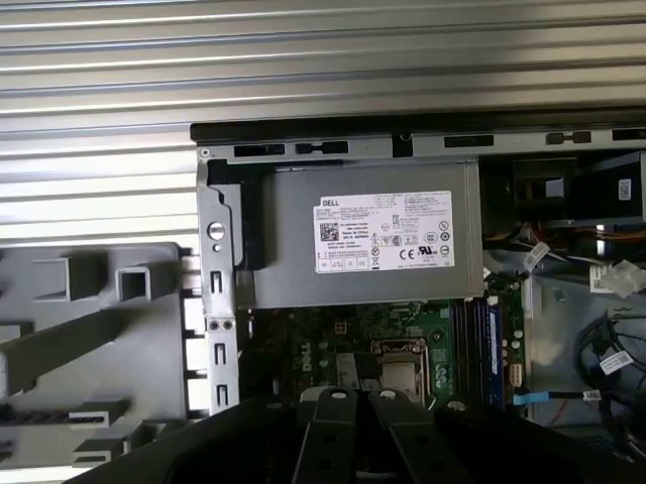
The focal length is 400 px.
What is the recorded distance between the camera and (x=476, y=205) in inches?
8.83

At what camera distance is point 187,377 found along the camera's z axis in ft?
1.251

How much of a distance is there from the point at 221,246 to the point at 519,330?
292 mm

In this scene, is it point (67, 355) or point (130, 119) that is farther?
point (130, 119)

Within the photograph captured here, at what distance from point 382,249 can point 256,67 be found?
243mm

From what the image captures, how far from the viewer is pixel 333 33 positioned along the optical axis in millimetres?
369

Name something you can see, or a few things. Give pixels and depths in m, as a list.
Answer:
- thin dark strip (50,413): 0.370 m

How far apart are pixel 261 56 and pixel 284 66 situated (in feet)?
0.074

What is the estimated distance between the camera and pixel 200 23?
0.369m

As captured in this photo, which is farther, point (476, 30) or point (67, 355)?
point (476, 30)

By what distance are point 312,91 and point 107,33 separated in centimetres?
20.0

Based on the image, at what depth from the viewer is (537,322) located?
38.4 cm

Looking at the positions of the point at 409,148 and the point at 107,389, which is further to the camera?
the point at 107,389

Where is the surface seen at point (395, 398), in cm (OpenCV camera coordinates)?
(2.1, 4.4, 11.6)

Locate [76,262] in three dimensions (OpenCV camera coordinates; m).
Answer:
(-0.216, 0.014, 0.345)

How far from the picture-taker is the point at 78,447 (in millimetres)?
375

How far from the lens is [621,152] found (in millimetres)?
228

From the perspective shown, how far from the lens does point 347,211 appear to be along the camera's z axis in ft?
0.733
